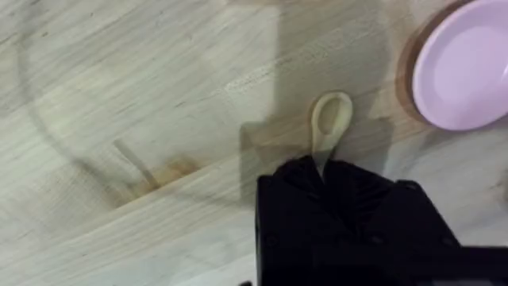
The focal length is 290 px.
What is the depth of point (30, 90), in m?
0.177
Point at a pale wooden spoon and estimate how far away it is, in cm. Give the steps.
Location: (329, 120)
Edges: (310, 148), (344, 92)
Span in the image = √((344 - 310)² + (148 - 92)²) = 66 px
Actual span ≈ 4.6 cm
Distance = focal length · actual span / span in the image = 290 · 4.6 / 66 = 20.2 cm
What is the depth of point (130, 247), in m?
0.235
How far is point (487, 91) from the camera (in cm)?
18.6
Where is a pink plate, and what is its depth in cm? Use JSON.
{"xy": [468, 75], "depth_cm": 18.2}
